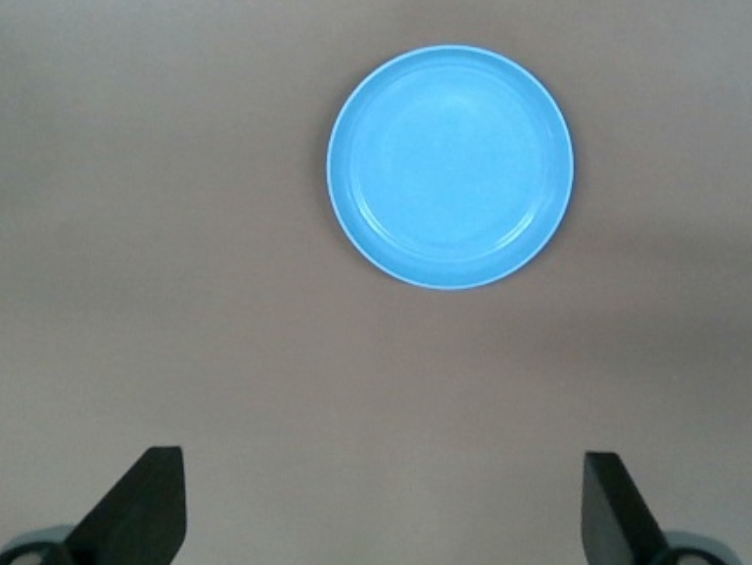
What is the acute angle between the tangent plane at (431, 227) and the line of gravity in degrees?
89
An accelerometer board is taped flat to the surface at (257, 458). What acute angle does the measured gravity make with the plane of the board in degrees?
90
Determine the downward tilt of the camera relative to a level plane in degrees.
71
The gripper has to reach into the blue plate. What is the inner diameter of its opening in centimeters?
18.6
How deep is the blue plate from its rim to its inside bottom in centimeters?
1.2
